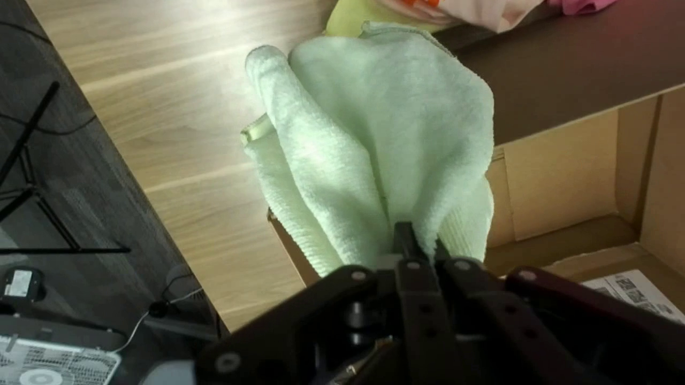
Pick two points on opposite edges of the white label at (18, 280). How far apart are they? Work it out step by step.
Actual size: about 10.3 cm
Edge pixels: (15, 296), (21, 270)
Size in pixels = sqrt((21 - 15)^2 + (296 - 270)^2) = 27 px
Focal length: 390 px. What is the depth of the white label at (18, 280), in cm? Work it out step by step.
Depth = focal length * actual size / size in pixels = 390 * 10.3 / 27 = 148.8 cm
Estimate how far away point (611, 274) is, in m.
0.564
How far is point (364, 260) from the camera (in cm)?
16.0
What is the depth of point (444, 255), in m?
0.137
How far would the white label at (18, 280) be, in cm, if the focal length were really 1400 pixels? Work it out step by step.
Depth = focal length * actual size / size in pixels = 1400 * 10.3 / 27 = 534.1 cm
